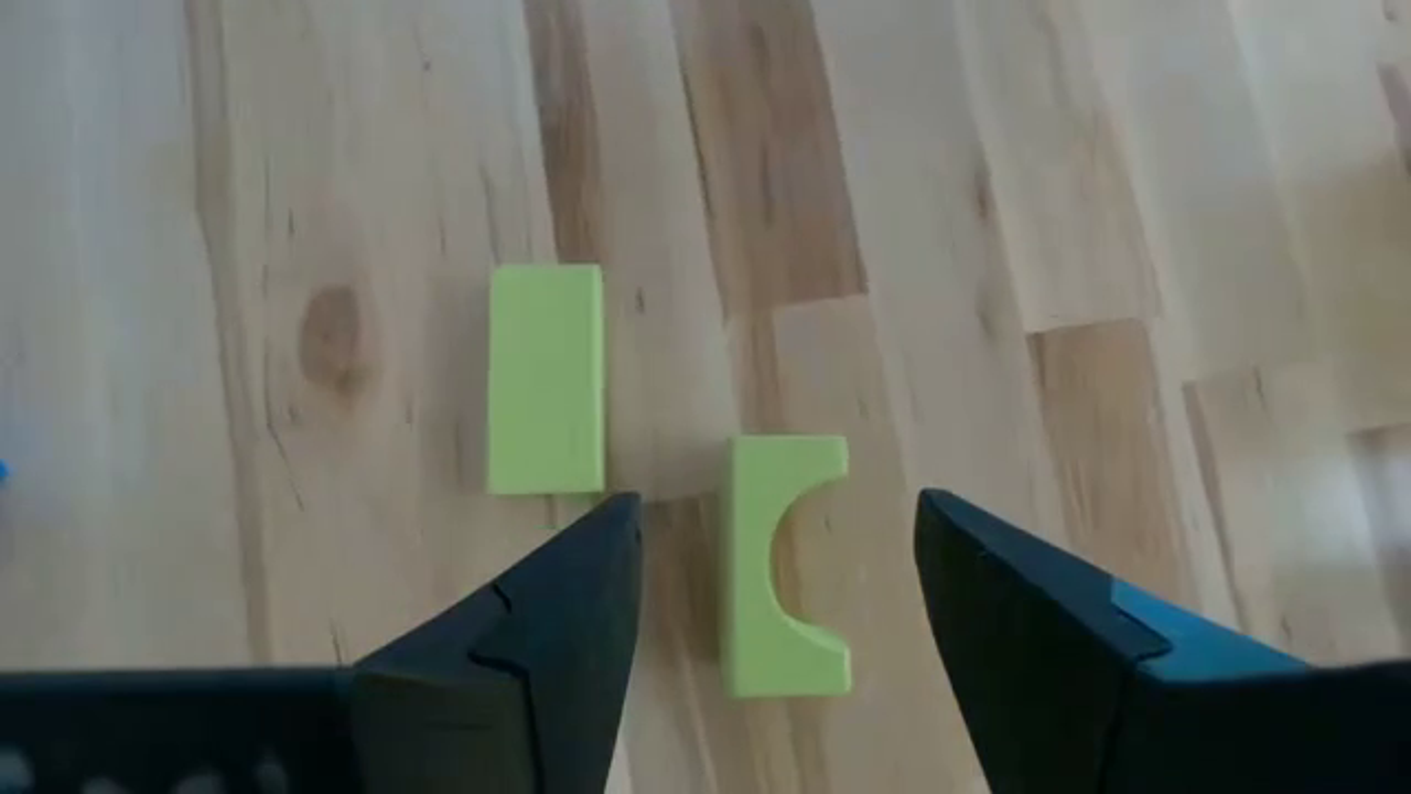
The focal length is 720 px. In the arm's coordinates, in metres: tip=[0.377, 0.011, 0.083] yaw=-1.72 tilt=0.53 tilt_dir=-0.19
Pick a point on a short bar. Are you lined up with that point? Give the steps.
Short bar: at (543, 378)
Spot straight below the gripper: (751, 522)
Error right in the picture ≈ -0.053 m
Error up in the picture ≈ 0.038 m
Picture right, in the arm's axes = (cos(yaw), sin(yaw)) = (cos(-1.72), sin(-1.72)) = (-0.149, -0.989)
Picture up, in the arm's axes = (-sin(yaw), cos(yaw)) = (0.989, -0.149)
Move = error right × picture right + error up × picture up = -0.053 × (-0.149, -0.989) + 0.038 × (0.989, -0.149) = (0.045, 0.047) m
Goal = tip + move = (0.377, 0.011) + (0.045, 0.047) = (0.422, 0.058) m
Distance to move = √(0.045² + 0.047²) = 0.065 m
Lined up (within 0.02 m)? 0.065 ≥ 0.02, so no
